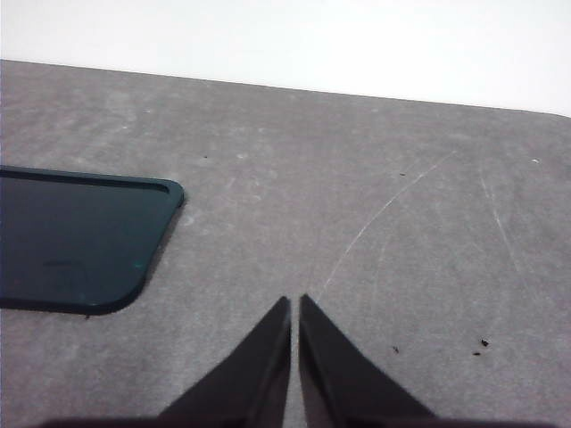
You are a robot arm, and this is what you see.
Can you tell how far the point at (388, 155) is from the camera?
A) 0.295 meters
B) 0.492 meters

B

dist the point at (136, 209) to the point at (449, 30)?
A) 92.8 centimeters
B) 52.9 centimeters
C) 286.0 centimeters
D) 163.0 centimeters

B

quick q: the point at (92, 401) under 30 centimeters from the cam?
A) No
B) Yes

B

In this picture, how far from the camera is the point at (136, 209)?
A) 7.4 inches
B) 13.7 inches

B

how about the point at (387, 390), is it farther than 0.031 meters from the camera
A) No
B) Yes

B

